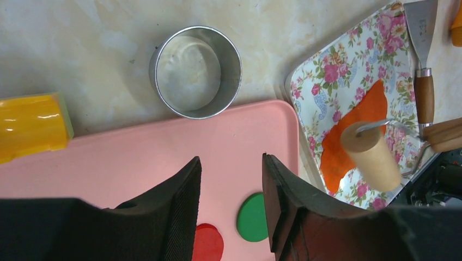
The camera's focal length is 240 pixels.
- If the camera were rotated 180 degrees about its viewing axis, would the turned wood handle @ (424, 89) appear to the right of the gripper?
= no
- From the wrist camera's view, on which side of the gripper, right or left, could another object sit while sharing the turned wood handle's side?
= right
